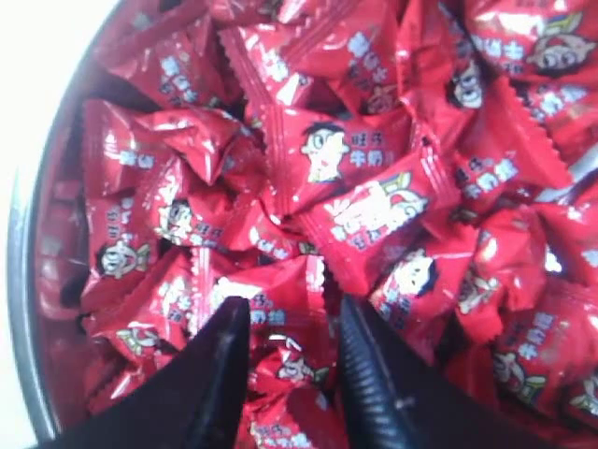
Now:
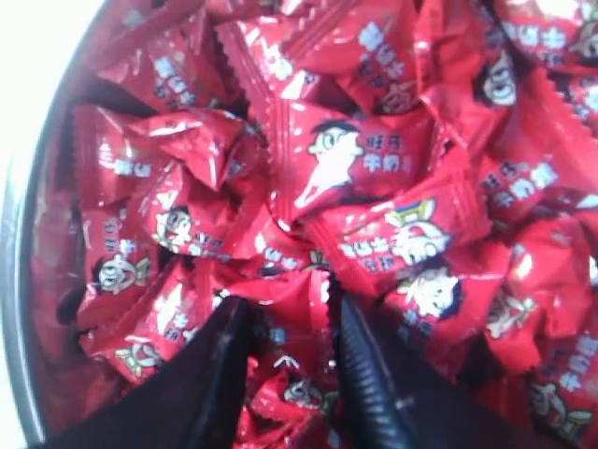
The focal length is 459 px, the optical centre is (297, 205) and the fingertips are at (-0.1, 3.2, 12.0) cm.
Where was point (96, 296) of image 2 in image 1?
[99, 281]
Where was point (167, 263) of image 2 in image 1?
[168, 250]
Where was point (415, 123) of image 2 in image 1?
[395, 122]
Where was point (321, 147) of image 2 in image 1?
[312, 147]
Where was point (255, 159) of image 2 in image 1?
[249, 157]
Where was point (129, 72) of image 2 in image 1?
[137, 69]
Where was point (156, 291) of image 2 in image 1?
[159, 278]
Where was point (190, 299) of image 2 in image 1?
[192, 284]
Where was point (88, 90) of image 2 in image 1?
[98, 85]
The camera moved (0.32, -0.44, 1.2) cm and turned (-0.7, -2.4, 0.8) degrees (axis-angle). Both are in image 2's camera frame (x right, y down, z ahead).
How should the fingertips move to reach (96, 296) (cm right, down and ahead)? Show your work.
In image 1: (99, 281)
Lens distortion: small
Corrected for the turn = (99, 281) rotated by (0.7, 2.4, -0.8) degrees = (123, 277)
Disparity in x = 123 − 96 = 27 px
Pixels from centre = 123 − 297 = -174 px
Depth = (focal length × move right − pixels from centre × move ahead) / disparity = (459 × 0.32 − (-174) × 1.2) / 27 = (146.88 − (-208.8)) / 27 = 355.68 / 27 = 13.2 cm
Right of the camera = (x − centre x) × depth / focal length = (96 − 297) × 13.2 / 459 = -5.8 cm
Down from the camera = (y − centre y) × depth / focal length = (296 − 205) × 13.2 / 459 = 2.6 cm
From the fingertips = (right, down, depth) − fingertips = (-5.8, 2.6, 13.2) − (-0.1, 3.2, 12.0) = (-5.7, -0.6, 1.2) cm
Between the fingers? no
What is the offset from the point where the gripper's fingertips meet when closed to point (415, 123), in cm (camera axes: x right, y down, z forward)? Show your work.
In image 1: (395, 122)
Lens distortion: small
Corrected for the turn = (395, 122) rotated by (0.7, 2.4, -0.8) degrees = (414, 114)
Disparity in y = 114 − 123 = -9 px, too small to triangulate
Depth ≈ 10.3 cm
Right of the camera = (x − centre x) × depth / focal length = (415 − 297) × 10.3 / 459 = 2.6 cm
Down from the camera = (y − centre y) × depth / focal length = (123 − 205) × 10.3 / 459 = -1.8 cm
From the fingertips = (right, down, depth) − fingertips = (2.6, -1.8, 10.3) − (-0.1, 3.2, 12.0) = (2.7, -5.0, -1.7) cm
Between the fingers? no
